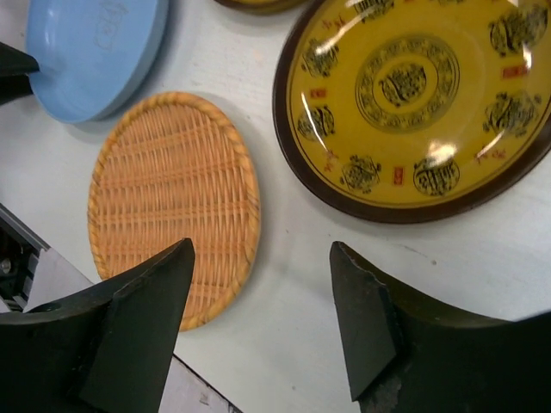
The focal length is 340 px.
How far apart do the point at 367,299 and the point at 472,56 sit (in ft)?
0.488

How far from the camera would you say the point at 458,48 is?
0.563 feet

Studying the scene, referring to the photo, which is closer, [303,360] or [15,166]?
[303,360]

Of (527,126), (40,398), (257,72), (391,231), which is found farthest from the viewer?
(257,72)

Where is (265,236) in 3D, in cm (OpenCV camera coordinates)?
(-0.7, 1.7, 23.1)

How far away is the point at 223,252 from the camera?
0.762 ft

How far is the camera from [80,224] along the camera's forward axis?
13.36 inches

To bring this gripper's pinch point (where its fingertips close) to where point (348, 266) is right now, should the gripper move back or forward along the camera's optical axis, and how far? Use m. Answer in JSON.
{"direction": "back", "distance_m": 0.035}

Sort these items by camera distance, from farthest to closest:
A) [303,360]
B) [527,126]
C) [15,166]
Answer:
[15,166] → [303,360] → [527,126]

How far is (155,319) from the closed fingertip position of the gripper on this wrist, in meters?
0.059

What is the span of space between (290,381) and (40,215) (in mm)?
337

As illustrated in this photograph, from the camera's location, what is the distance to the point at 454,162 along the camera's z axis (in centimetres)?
17.0

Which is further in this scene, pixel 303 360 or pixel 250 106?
pixel 250 106

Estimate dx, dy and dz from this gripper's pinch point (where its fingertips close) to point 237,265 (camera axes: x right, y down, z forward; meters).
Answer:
(-0.019, 0.019, 0.072)

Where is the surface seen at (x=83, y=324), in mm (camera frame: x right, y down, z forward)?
(-37, 22, 65)

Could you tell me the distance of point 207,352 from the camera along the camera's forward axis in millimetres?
254

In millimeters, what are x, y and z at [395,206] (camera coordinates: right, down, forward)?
(64, -3, 181)

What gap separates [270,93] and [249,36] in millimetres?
48

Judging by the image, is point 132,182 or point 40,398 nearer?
point 40,398

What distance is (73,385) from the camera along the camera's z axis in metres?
0.065

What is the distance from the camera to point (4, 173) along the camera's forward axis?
42.5 centimetres

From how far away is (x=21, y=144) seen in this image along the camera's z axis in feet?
1.325

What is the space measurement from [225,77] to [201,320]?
0.580ft

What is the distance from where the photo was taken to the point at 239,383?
23.9 cm

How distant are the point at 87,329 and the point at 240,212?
0.158 meters

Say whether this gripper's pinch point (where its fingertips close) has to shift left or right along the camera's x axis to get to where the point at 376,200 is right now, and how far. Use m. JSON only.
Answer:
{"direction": "right", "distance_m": 0.062}

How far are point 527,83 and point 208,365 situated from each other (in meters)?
0.262
